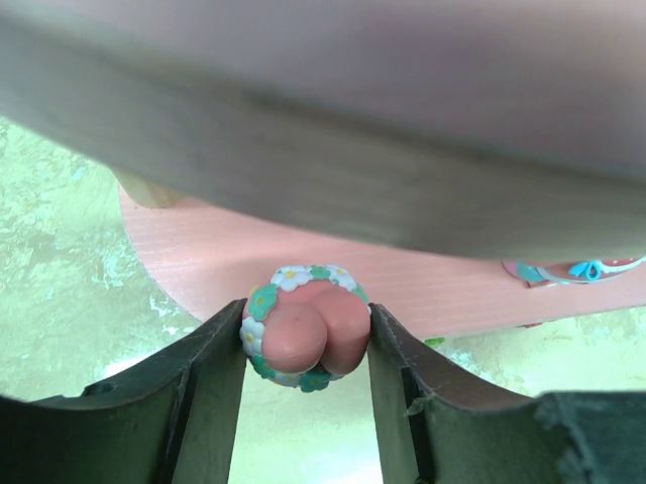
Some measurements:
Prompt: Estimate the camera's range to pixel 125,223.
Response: about 17.4 cm

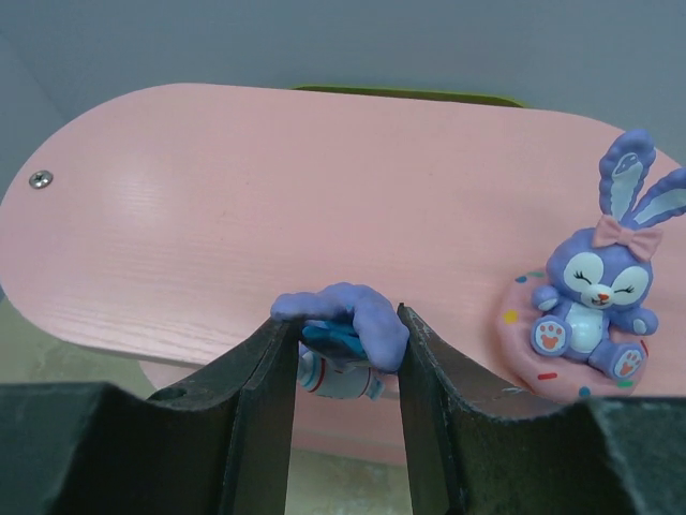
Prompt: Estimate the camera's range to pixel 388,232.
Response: about 21.7 cm

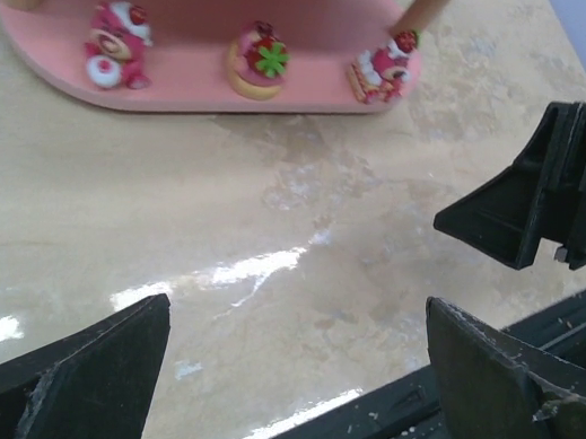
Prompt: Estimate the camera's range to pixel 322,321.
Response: about 37.1 cm

